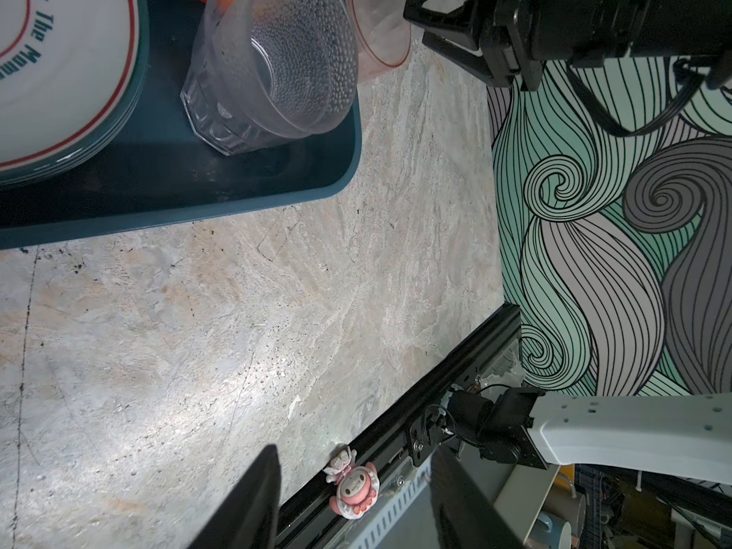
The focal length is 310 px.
**Question:** what depth is pixel (481, 449) at
I need it in inches. Leave out the unit.
**Answer:** 15.8

**Question:** How far is pixel (446, 445) beyond pixel (266, 461) as seen from the camera? I need it in inches. Leave out the unit.
**Answer:** 16.5

**Question:** Where along the depth axis is pixel (319, 223), counting from the camera? I need it in inches. Leave out the unit.
**Answer:** 12.6

**Question:** Range to pixel (253, 510)? I need it in inches. Leave out the unit.
**Answer:** 2.6

**Question:** How far into the scene is pixel (539, 276), counting from the camera? I need it in inches. Leave out the unit.
**Answer:** 25.9

